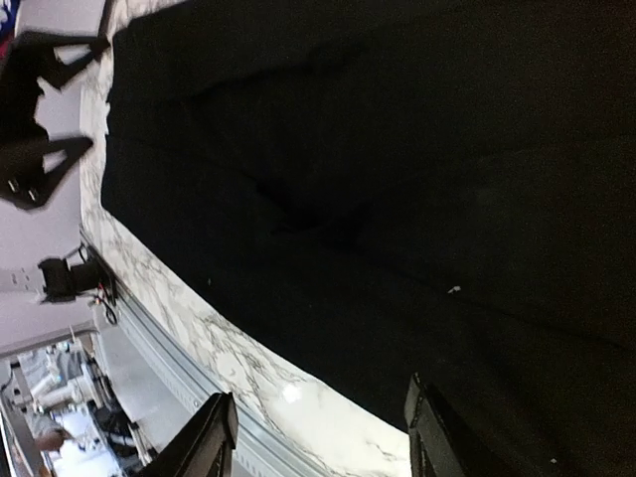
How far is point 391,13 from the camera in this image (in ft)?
0.46

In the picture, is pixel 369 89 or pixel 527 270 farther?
pixel 369 89

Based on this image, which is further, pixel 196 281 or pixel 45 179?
pixel 196 281

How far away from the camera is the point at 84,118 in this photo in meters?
0.59

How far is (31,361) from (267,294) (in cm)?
148.0

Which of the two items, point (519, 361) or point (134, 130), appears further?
point (134, 130)

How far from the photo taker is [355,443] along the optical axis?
0.22m

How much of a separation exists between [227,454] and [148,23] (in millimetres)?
424

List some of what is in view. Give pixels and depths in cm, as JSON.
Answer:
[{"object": "cloth", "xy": [397, 149], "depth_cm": 15.9}]

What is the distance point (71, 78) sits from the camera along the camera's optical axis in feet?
0.71

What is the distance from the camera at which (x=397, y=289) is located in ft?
0.57

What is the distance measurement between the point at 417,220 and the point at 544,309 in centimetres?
7.3

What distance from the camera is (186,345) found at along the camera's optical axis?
1.241 feet

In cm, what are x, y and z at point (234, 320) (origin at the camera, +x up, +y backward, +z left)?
(-7.0, -27.4, 6.3)

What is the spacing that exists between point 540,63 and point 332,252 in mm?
146

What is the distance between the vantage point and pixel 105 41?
19.8 cm

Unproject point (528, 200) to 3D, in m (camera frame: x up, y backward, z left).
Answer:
(0.015, -0.122, -0.090)

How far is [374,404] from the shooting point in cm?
19.5
